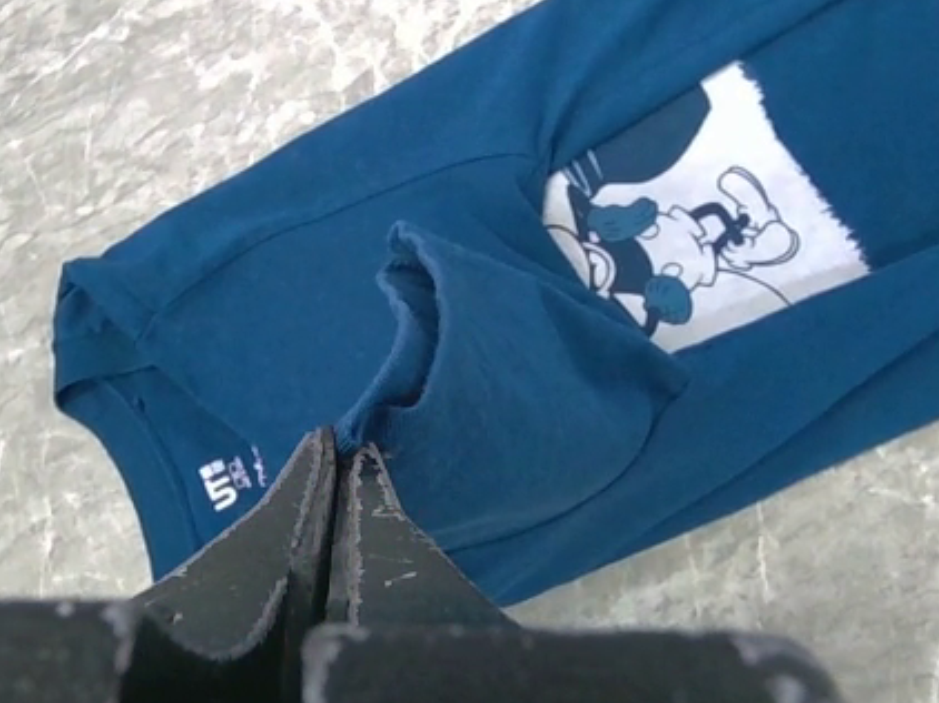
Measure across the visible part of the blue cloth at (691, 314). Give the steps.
True span ≈ 25.0 cm
Edges: (521, 15), (787, 483)
Span in pixels = √((787 - 521)² + (483 - 15)²) = 538 px
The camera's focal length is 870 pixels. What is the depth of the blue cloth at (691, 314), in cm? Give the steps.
Depth = focal length × true span / span in pixels = 870 × 25.0 / 538 = 40.4 cm
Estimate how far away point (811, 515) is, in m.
0.367
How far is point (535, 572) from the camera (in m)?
0.365
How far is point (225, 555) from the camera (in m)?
0.093
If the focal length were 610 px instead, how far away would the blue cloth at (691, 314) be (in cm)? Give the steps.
Depth = focal length × true span / span in pixels = 610 × 25.0 / 538 = 28.3 cm
